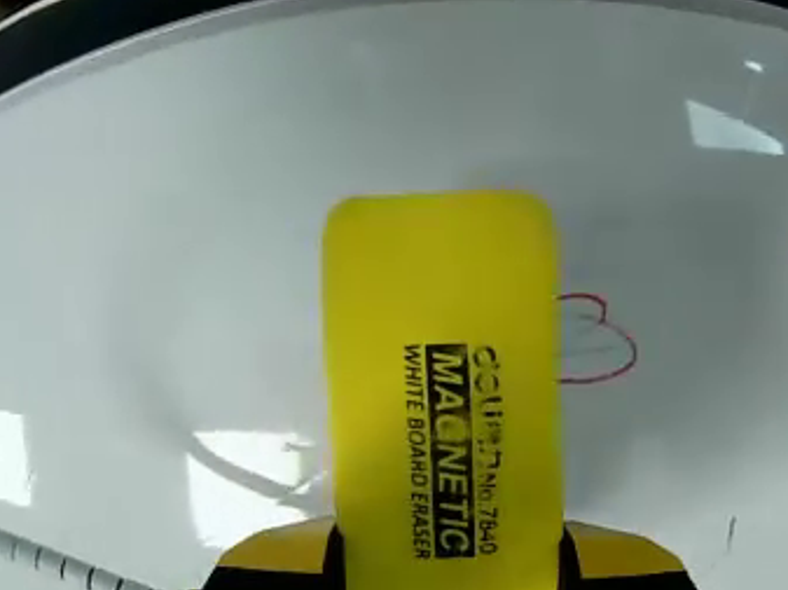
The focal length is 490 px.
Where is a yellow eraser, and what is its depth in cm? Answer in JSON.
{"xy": [443, 279], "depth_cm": 9.3}
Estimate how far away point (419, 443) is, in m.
0.090
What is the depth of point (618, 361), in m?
0.168
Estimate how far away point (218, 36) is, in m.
0.179
